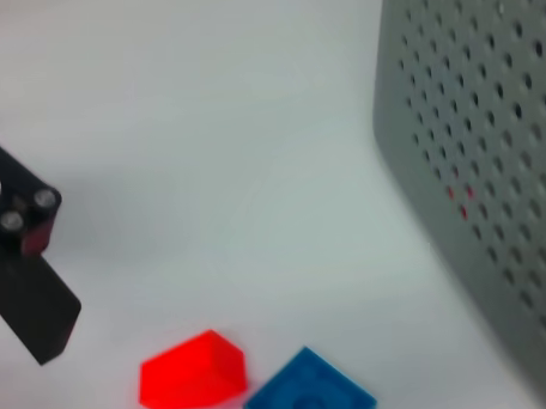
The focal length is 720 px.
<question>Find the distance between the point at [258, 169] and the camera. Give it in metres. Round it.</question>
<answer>Around 0.34 m</answer>
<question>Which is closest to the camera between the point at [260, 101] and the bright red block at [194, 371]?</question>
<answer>The bright red block at [194, 371]</answer>
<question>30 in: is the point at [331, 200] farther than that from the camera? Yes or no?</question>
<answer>No</answer>
